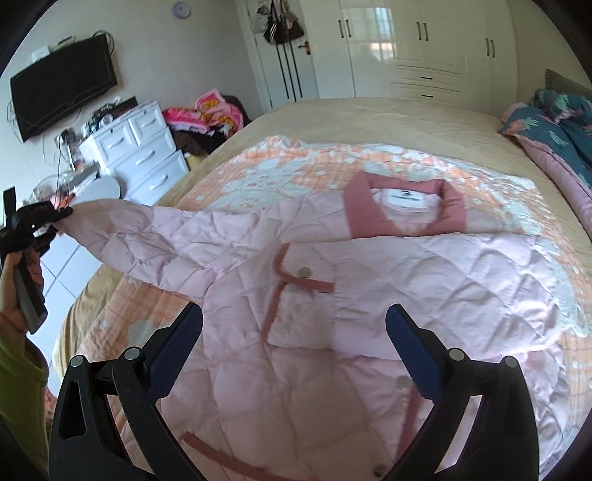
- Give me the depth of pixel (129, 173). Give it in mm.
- ~1041 mm
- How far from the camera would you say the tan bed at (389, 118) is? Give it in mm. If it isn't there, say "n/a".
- ~846 mm
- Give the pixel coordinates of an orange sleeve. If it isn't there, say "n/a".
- n/a
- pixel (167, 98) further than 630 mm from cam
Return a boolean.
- true
